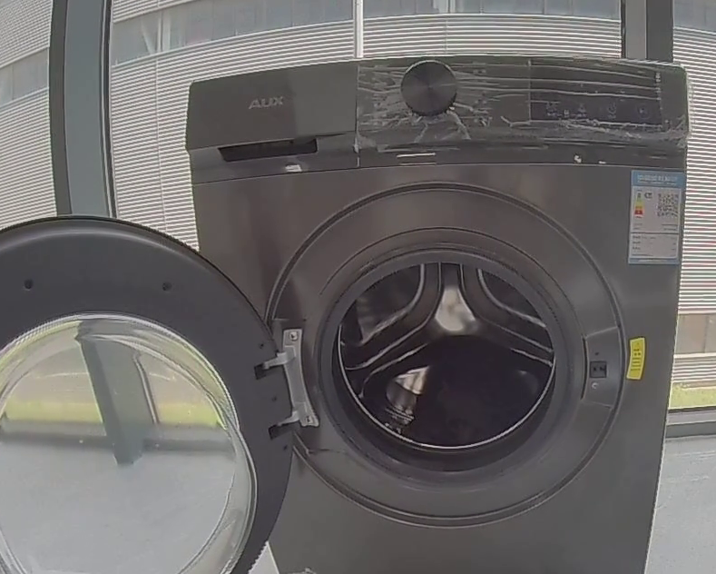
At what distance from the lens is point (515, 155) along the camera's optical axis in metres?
0.486

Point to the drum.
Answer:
(447, 361)

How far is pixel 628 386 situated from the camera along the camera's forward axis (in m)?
0.506

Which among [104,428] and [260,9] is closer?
[104,428]

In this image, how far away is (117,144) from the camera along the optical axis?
136.6 cm

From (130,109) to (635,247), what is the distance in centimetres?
138.0

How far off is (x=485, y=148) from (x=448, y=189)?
0.061 metres

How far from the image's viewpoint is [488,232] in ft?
1.711

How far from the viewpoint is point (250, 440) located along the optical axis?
0.542 m

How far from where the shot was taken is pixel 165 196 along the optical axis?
1352 millimetres

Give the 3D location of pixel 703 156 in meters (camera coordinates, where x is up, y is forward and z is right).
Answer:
(0.360, 0.950, 0.832)

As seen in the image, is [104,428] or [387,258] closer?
[104,428]

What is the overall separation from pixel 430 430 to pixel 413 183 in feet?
1.153

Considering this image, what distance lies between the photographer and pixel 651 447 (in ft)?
1.687

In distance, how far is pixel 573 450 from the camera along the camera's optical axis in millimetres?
545

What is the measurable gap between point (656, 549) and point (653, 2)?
46.61 inches

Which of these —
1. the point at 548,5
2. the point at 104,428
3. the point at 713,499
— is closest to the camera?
the point at 104,428

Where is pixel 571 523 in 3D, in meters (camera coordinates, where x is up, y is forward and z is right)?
(-0.336, 0.563, 0.283)
